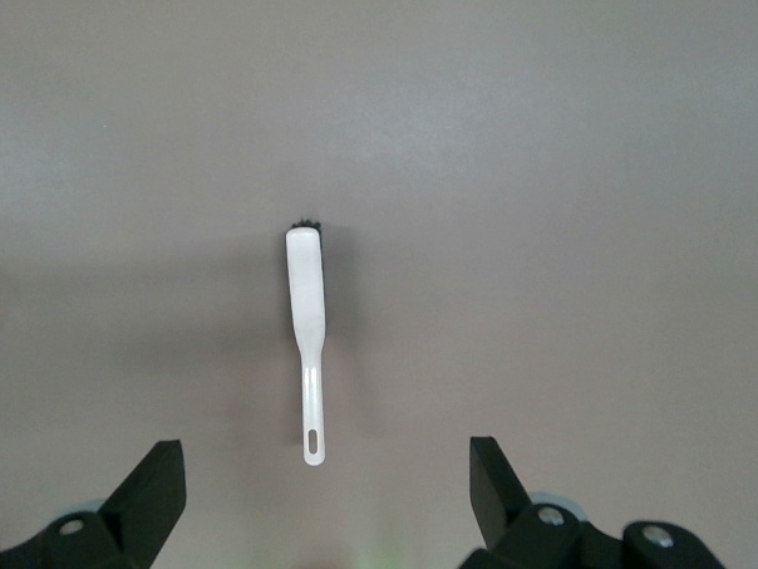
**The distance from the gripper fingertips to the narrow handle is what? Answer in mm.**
445 mm.

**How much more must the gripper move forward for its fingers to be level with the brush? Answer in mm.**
401 mm.

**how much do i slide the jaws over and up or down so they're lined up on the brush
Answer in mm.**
Left 49 mm and up 24 mm.

